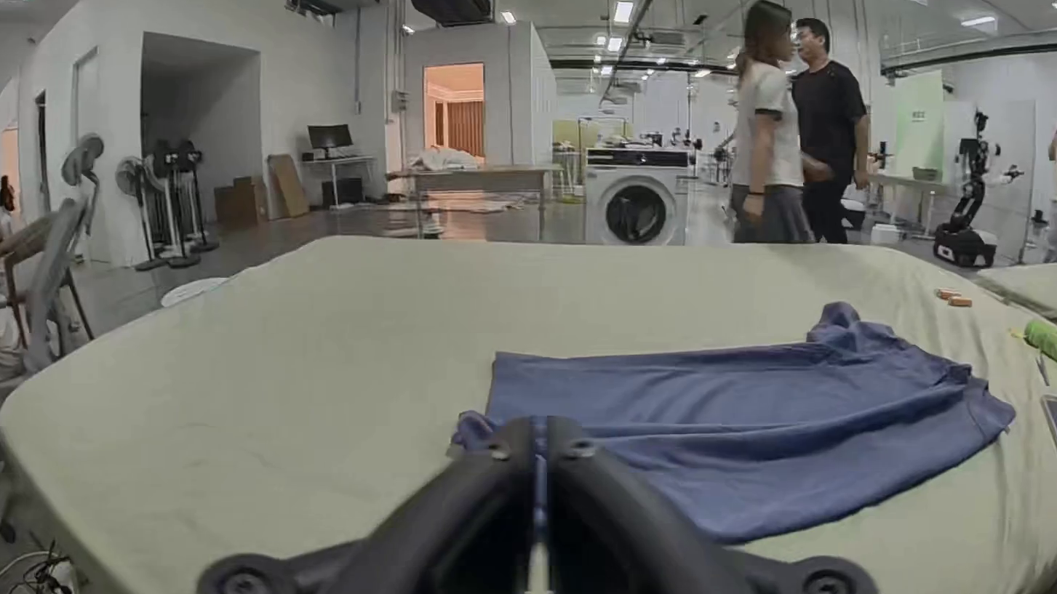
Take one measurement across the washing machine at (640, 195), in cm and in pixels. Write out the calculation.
Physical size ≈ 59.9 cm
Opposite edges: (585, 195), (688, 196)
Size in the image = sqrt((688 - 585)^2 + (196 - 195)^2) = 103 px
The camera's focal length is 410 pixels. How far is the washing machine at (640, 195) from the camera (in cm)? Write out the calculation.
Distance = focal length * physical size / size in the image = 410 * 59.9 / 103 = 238.4 cm
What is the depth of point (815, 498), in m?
0.272
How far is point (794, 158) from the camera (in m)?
1.318
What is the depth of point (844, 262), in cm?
96.6
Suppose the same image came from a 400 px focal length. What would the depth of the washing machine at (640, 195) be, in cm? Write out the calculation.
Distance = focal length * physical size / size in the image = 400 * 59.9 / 103 = 232.6 cm
